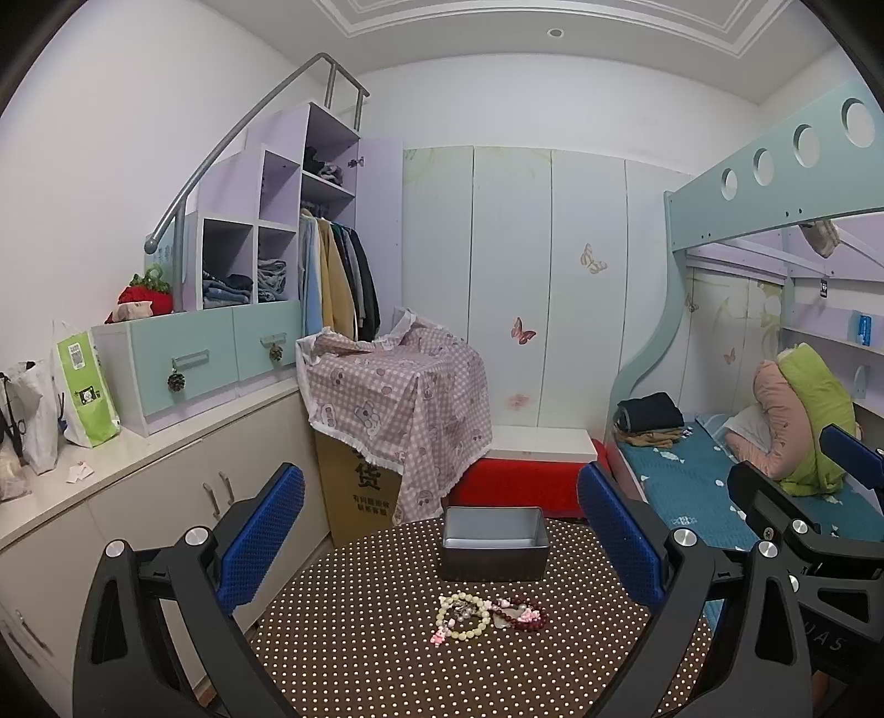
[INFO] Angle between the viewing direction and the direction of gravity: 80 degrees
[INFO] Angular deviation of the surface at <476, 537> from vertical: 89 degrees
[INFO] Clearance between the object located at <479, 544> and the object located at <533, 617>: 1.7 inches
